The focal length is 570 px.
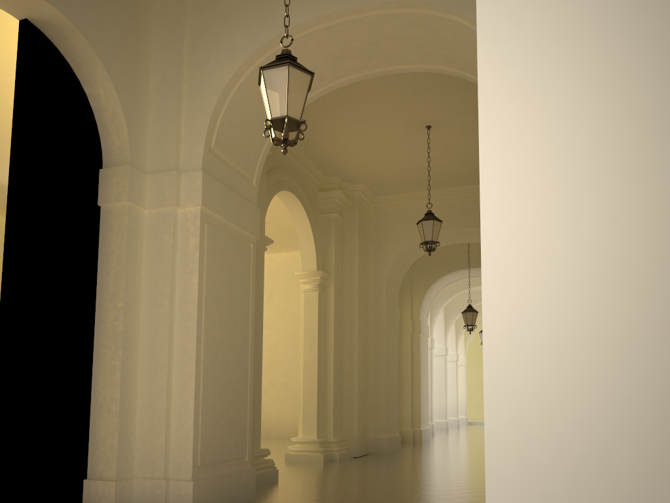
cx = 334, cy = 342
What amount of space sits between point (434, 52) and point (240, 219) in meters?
3.15

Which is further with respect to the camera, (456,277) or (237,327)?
(456,277)

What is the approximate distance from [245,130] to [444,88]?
408 cm

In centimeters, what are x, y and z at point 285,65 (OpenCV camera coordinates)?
(-39, -217, 448)

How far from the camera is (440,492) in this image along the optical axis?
27.6ft

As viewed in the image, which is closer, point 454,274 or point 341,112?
point 341,112

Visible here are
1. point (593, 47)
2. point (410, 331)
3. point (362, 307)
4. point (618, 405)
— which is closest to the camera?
point (618, 405)

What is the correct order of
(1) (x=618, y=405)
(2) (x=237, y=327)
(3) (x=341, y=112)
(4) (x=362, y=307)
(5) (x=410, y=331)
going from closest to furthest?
(1) (x=618, y=405)
(2) (x=237, y=327)
(3) (x=341, y=112)
(4) (x=362, y=307)
(5) (x=410, y=331)

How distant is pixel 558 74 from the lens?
1.08 meters

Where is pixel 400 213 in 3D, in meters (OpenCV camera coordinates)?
(1.70, -3.35, 14.80)

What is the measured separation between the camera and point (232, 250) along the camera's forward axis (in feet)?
24.3

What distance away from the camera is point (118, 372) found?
6392 millimetres

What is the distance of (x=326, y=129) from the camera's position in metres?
11.2

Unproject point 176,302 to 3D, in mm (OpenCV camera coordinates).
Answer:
(-1857, -469, 6705)

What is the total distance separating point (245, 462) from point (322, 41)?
5.34m

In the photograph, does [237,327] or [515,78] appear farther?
[237,327]

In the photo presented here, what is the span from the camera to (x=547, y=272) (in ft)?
3.45

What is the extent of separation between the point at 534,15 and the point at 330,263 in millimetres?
12375

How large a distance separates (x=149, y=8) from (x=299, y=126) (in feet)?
12.9

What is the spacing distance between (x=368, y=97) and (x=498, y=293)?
988cm

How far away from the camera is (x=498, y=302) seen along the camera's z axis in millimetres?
1076

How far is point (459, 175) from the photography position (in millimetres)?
13396

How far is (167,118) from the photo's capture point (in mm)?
6887
